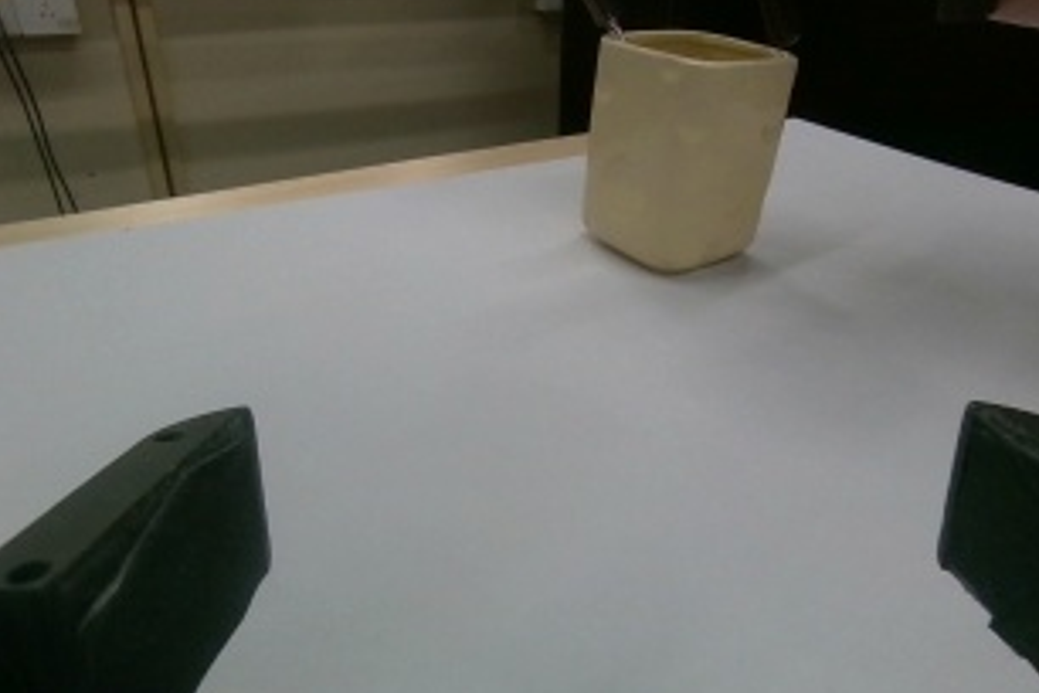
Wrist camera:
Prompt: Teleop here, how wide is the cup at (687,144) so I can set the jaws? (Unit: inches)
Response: Around 3.9 in

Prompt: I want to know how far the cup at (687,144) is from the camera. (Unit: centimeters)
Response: Around 35.3 cm

